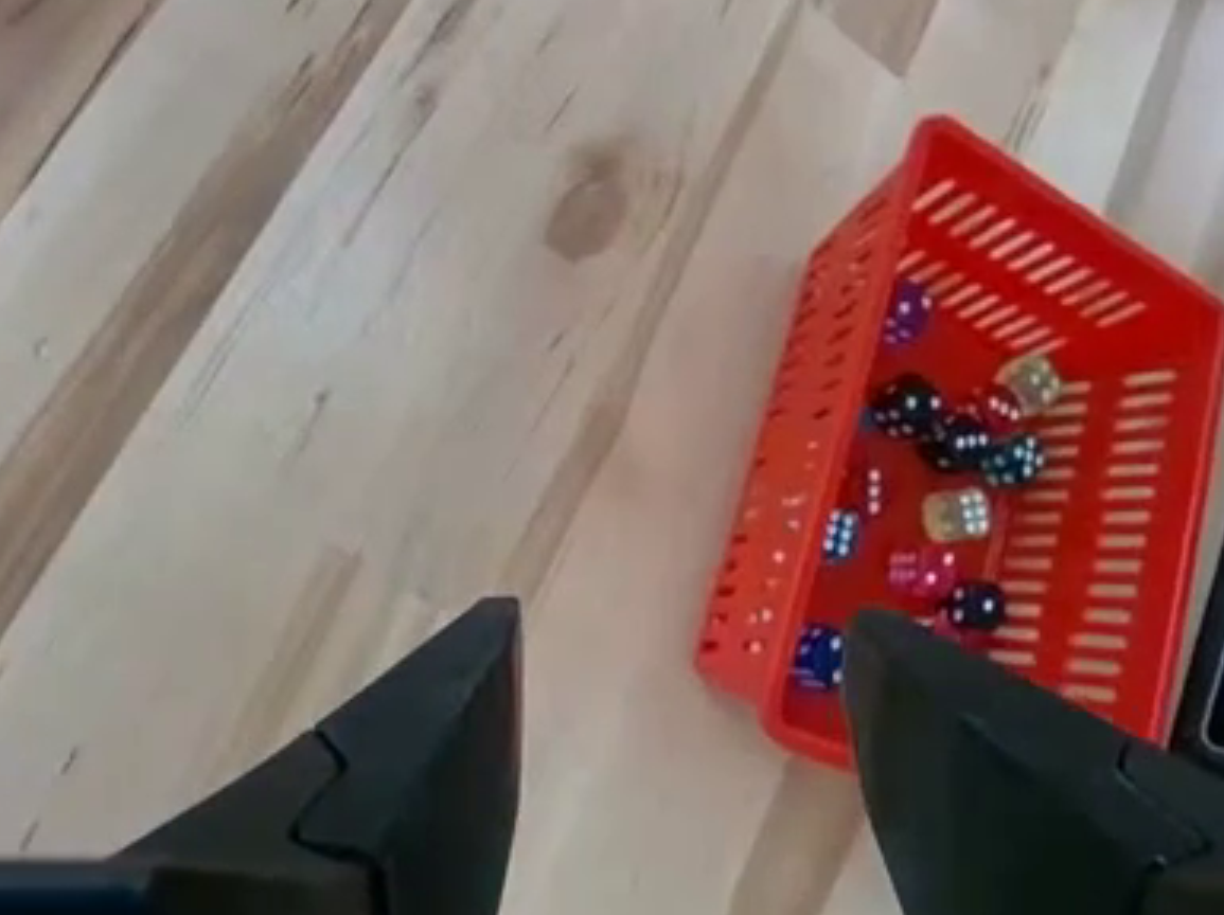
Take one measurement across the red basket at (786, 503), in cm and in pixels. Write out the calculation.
True size: about 11.6 cm
Edge pixels: (763, 404), (1200, 531)
Size in the image = sqrt((1200 - 763)^2 + (531 - 404)^2) = 455 px
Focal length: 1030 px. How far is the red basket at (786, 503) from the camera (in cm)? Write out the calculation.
Depth = focal length * true size / size in the image = 1030 * 11.6 / 455 = 26.3 cm
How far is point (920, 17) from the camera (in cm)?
32.5
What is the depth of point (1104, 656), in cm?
26.7
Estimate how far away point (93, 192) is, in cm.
22.2
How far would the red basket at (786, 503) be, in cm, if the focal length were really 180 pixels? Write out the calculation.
Depth = focal length * true size / size in the image = 180 * 11.6 / 455 = 4.6 cm
